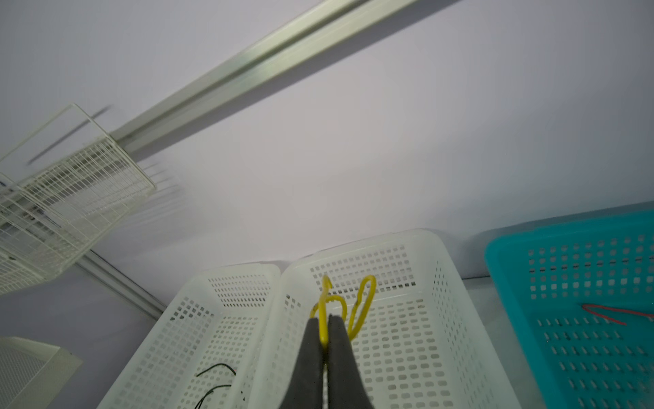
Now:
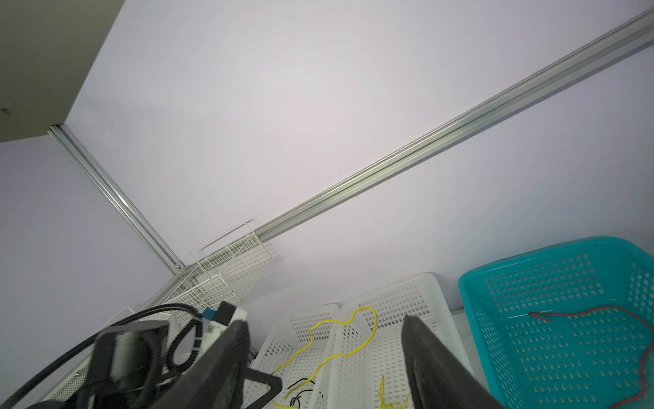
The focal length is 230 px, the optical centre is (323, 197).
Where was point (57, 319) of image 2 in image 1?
out of view
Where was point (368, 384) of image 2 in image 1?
hidden
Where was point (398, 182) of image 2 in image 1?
[427, 38]
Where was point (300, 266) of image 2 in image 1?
[217, 205]
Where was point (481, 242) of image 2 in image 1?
[535, 188]
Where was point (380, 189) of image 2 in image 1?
[383, 54]
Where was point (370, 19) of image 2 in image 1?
out of view
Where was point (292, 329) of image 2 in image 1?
[212, 290]
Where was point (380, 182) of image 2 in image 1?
[387, 34]
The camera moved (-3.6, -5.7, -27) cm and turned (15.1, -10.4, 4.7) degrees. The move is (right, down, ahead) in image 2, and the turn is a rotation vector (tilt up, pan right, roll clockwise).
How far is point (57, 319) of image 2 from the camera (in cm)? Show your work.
In image 1: out of view, so can't triangulate
Depth by eye ≈ 54.3 cm
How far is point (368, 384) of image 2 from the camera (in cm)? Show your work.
In image 1: hidden, so can't triangulate
Depth by eye ≈ 51.9 cm
